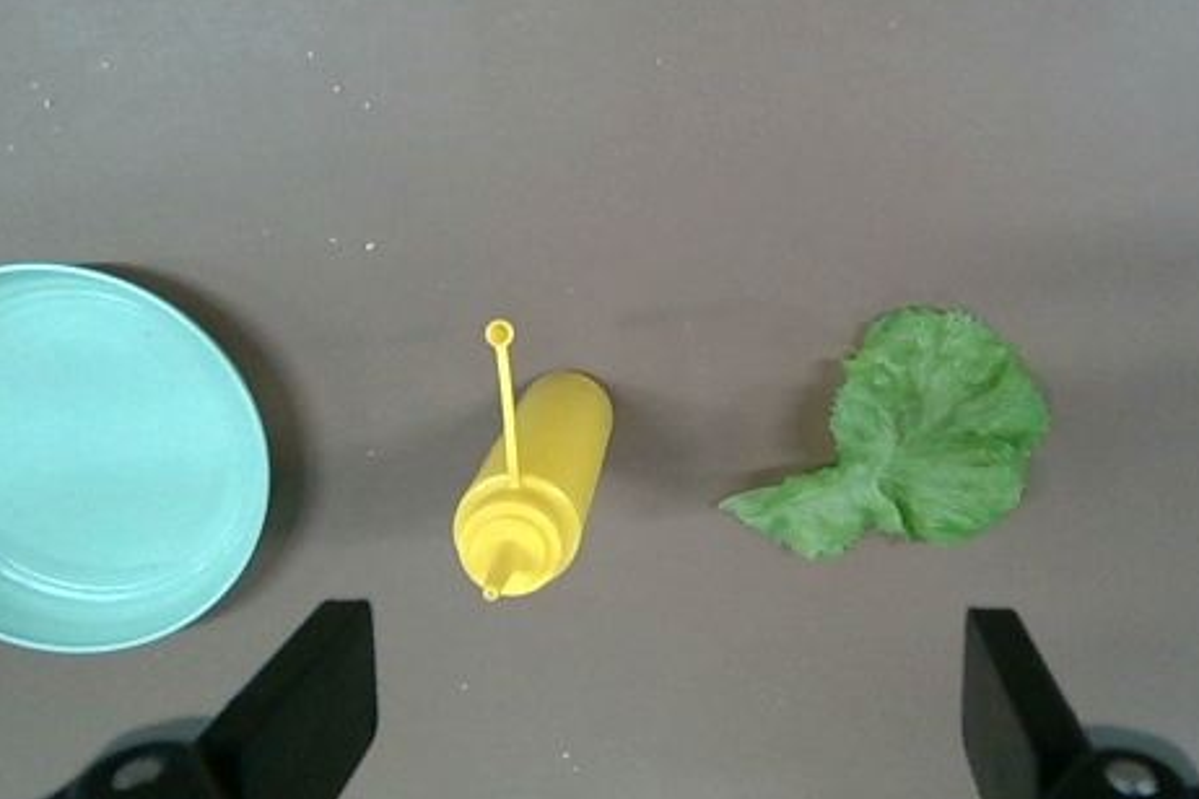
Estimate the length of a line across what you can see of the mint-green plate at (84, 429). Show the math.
Actual span ≈ 19.3 cm
Edge pixels: (89, 271), (89, 649)
Apparent span = 649 − 271 = 378 px
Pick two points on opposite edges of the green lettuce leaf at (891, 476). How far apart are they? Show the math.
Actual span ≈ 14.4 cm
Edge pixels: (824, 556), (1006, 343)
Apparent span = √((1006 − 824)² + (556 − 343)²) = 280 px
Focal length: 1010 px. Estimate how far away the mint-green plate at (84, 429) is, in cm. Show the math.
Depth = focal length × actual span / apparent span = 1010 × 19.3 / 378 = 51.6 cm
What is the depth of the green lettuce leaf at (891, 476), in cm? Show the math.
Depth = focal length × actual span / apparent span = 1010 × 14.4 / 280 = 51.9 cm
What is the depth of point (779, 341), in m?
0.510
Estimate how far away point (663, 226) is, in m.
0.498
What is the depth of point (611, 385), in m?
0.511
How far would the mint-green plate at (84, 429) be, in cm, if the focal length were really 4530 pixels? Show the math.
Depth = focal length × actual span / apparent span = 4530 × 19.3 / 378 = 231.3 cm
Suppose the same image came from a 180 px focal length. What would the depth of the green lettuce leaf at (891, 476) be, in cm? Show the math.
Depth = focal length × actual span / apparent span = 180 × 14.4 / 280 = 9.3 cm
